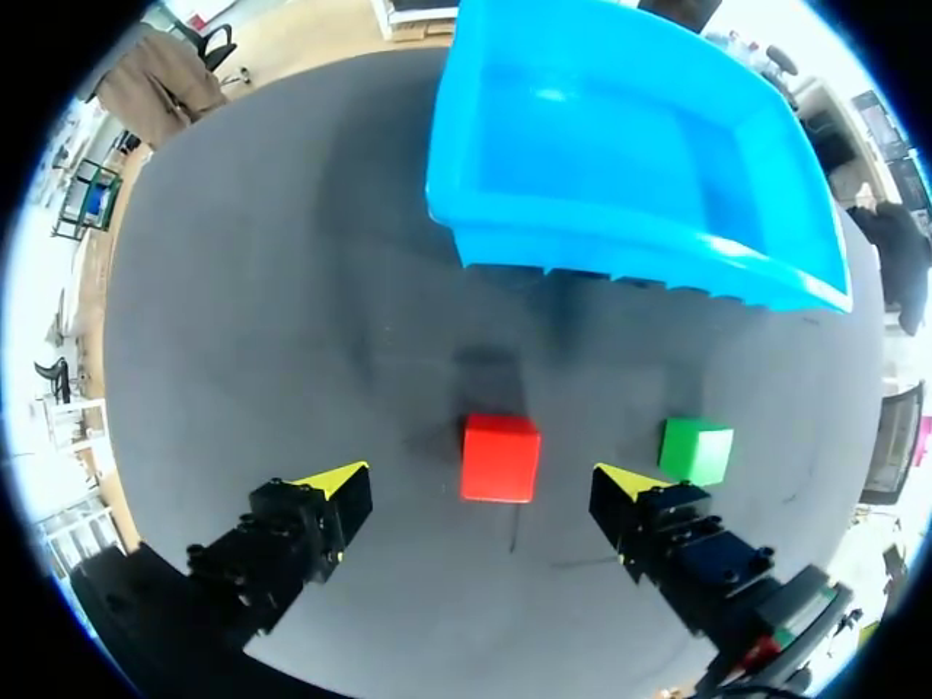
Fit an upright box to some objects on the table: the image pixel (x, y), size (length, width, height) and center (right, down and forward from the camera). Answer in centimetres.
1. red cube: [500, 453], [3.2, 2.8, 2.7], [1.3, 4.4, 12.4] cm

